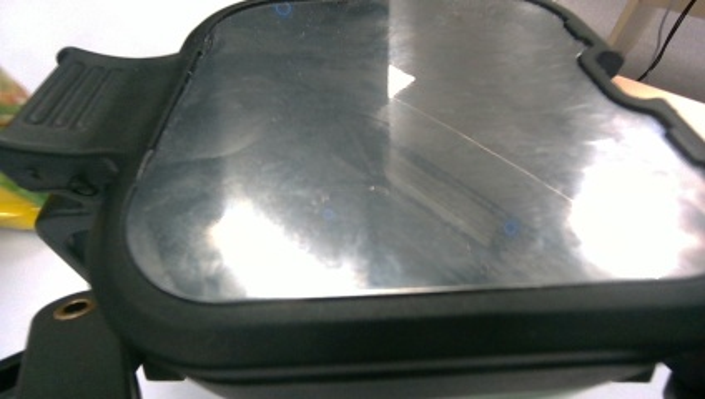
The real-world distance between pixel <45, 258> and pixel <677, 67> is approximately 157.8 centimeters.
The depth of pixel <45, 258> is 16.6 centimeters.
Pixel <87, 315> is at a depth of 7.0 centimeters.
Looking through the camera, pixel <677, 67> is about 113.2 centimeters away.
